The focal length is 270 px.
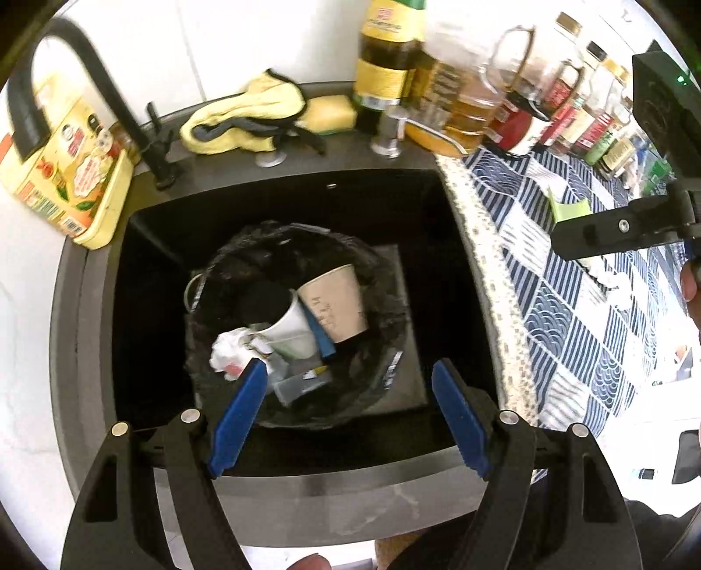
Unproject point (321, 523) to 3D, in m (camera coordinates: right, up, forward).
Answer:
(-0.027, -0.209, 0.179)

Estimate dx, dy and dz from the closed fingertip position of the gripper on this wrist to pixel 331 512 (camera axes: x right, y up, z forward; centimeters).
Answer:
(-1.8, -16.1, 5.2)

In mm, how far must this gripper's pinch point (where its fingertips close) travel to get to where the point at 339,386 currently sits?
211

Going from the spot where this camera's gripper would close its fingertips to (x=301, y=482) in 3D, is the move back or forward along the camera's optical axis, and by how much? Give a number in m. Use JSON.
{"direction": "forward", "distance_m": 0.059}

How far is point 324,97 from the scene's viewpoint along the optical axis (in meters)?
0.289

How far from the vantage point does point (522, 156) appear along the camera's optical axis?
31.4cm

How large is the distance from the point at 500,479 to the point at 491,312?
224 millimetres

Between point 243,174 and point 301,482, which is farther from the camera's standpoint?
point 243,174

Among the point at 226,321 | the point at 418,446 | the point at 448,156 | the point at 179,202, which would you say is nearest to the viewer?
the point at 418,446

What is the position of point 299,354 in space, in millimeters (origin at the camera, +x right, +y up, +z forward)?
(-70, -83, 355)

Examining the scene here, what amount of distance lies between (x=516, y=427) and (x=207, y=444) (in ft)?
0.308

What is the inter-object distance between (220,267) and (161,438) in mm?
276

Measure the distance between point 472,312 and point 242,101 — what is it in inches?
14.10

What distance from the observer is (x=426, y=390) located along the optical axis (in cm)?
39.3

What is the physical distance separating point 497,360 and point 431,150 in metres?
0.260

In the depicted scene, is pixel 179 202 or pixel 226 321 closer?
pixel 179 202

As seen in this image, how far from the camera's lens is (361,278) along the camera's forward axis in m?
0.328

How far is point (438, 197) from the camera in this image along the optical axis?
0.985 ft

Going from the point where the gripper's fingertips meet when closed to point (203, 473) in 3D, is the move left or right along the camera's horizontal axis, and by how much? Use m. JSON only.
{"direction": "left", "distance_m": 0.038}

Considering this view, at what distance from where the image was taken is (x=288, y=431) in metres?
0.263

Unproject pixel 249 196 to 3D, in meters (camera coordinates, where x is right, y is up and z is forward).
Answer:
(-0.122, 0.115, 0.292)

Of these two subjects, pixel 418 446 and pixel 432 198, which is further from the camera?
pixel 432 198

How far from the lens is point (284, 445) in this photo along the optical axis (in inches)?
9.99

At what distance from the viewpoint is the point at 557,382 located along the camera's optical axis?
0.229m

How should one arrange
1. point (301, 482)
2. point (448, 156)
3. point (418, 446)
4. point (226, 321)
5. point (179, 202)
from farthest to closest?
point (226, 321)
point (448, 156)
point (179, 202)
point (418, 446)
point (301, 482)

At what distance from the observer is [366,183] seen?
30.8 cm
